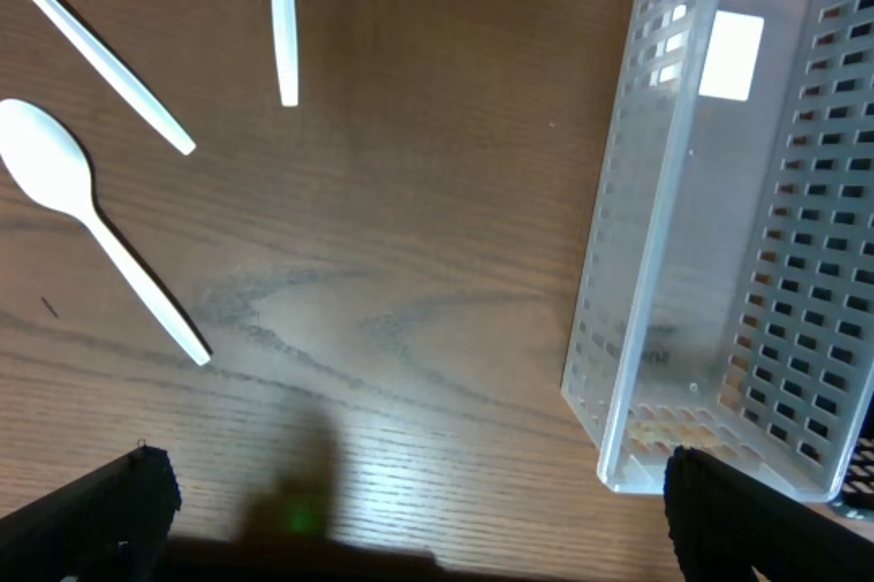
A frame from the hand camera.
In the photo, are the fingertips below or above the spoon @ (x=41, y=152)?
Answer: below
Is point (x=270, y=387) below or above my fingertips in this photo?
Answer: above
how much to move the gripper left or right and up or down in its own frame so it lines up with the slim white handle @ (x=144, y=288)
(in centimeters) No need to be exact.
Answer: 15 centimetres to the left and 5 centimetres down
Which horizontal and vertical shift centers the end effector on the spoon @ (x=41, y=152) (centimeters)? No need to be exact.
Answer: 19 centimetres to the left and 2 centimetres up
